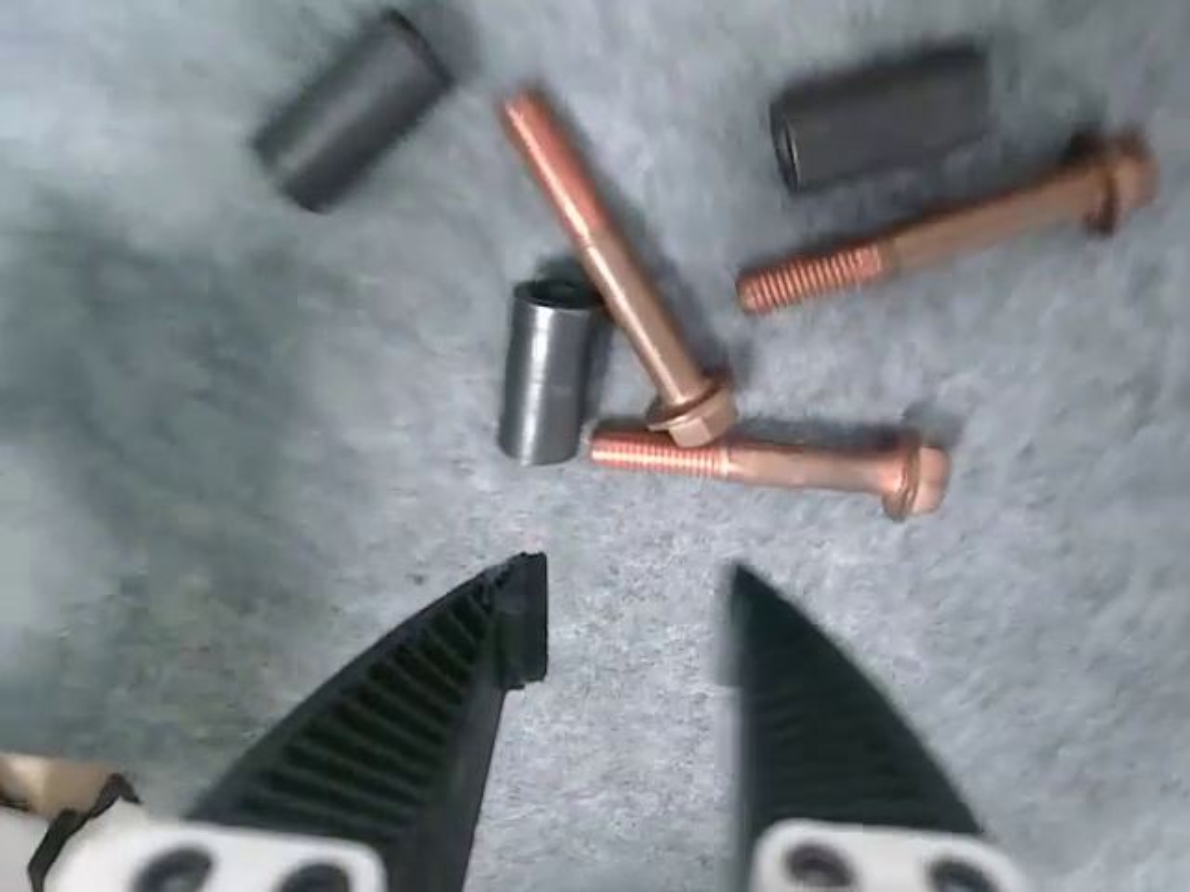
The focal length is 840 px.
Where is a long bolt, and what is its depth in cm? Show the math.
Location: (692, 409)
Edge pixels: (502, 112), (709, 441)
Size in the image = √((709 - 502)² + (441 - 112)²) = 389 px
Physical size ≈ 7.2 cm
Depth = focal length · physical size / size in the image = 840 · 7.2 / 389 = 15.5 cm
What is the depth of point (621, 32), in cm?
14.9
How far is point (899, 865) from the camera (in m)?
0.071
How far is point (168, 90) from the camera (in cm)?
15.3
